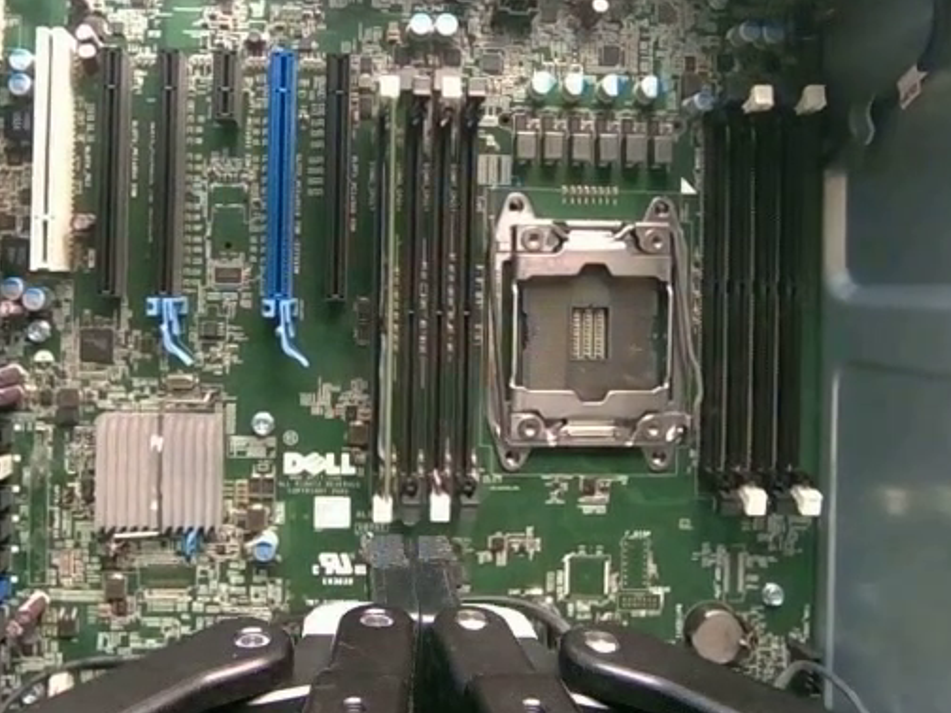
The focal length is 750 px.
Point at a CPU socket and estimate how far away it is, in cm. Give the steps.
Position in the image: (582, 304)
Edges: (587, 221), (587, 447)
Size in pixels = 447 - 221 = 226 px
Real size ≈ 8.5 cm
Distance from the camera = focal length × real size / size in pixels = 750 × 8.5 / 226 = 28.2 cm
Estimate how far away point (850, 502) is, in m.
0.27
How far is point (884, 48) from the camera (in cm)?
25.6
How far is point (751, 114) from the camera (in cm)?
27.6
